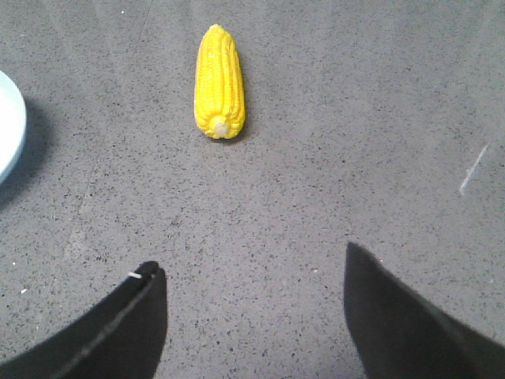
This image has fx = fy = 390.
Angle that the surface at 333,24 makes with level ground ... 0 deg
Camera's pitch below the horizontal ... 52 deg
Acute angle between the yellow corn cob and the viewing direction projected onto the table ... 5 deg
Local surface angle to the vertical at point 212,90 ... 85 deg
